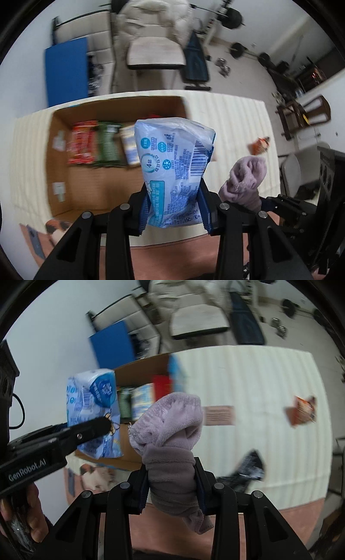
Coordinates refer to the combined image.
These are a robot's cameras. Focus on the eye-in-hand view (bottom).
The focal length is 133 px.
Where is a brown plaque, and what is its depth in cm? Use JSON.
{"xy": [218, 415], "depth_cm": 29.1}
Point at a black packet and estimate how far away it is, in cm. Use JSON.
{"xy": [243, 471], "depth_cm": 23.8}
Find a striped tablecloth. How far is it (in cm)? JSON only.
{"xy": [258, 383], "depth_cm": 26.4}
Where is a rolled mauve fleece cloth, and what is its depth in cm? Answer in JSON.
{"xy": [170, 435], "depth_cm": 9.3}
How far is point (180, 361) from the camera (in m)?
0.351
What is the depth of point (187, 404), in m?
0.096
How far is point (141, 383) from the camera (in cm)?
36.0
